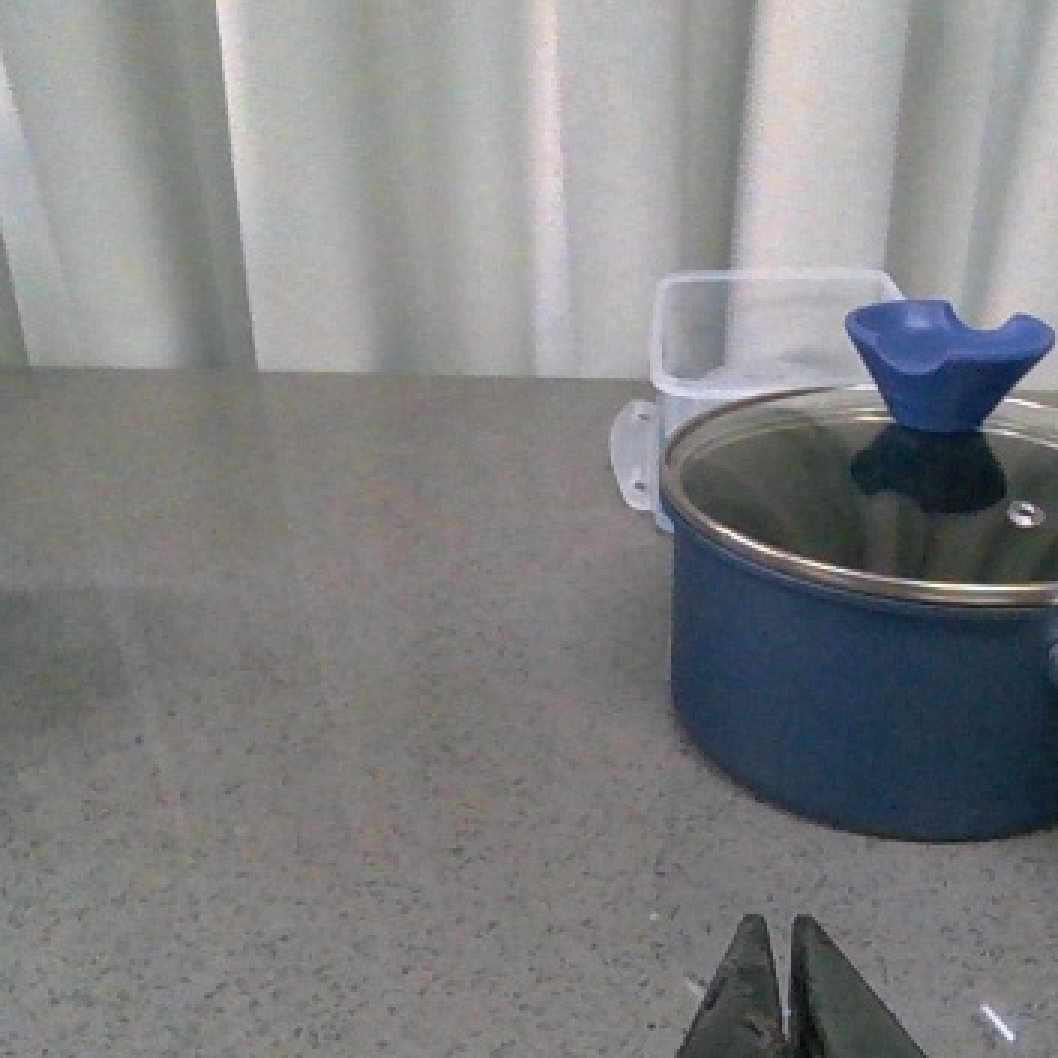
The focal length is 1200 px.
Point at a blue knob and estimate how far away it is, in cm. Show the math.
Pixel: (942, 373)
Edge pixels: (867, 365), (1032, 365)
Size in pixels = 1032 - 867 = 165 px
Real size ≈ 4.7 cm
Depth = focal length × real size / size in pixels = 1200 × 4.7 / 165 = 34.2 cm
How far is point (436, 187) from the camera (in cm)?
73.9
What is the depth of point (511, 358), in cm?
78.6
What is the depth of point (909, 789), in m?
0.351
